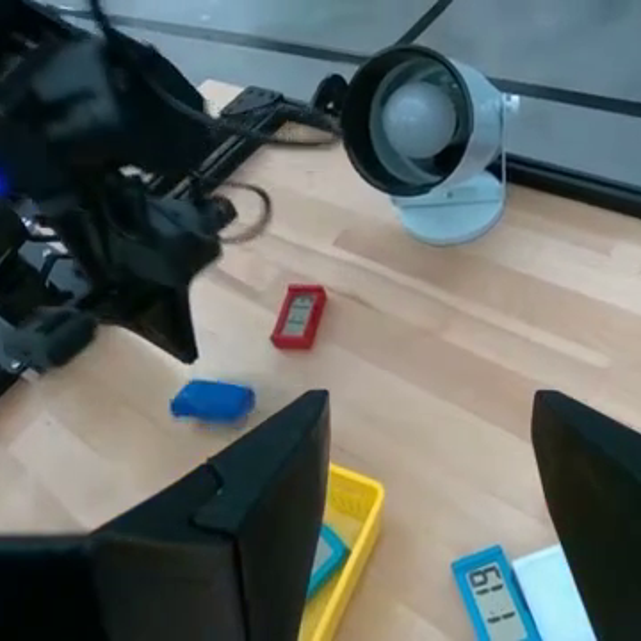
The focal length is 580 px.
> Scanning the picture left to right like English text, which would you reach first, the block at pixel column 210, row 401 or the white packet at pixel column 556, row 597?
the block
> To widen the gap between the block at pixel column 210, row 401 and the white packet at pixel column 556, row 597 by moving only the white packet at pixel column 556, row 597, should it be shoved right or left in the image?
right
